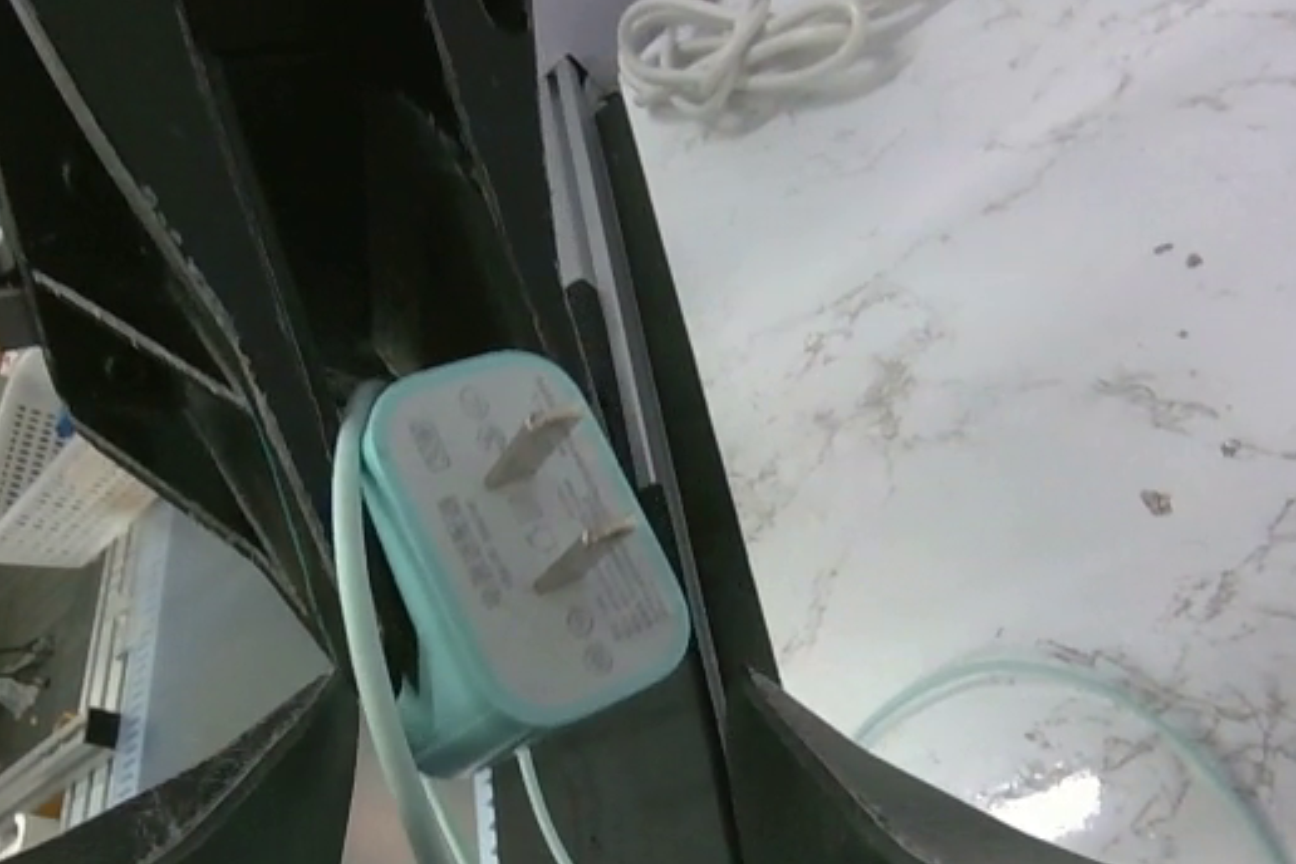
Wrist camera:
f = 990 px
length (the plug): 0.041 m.
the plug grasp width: 0.028 m.
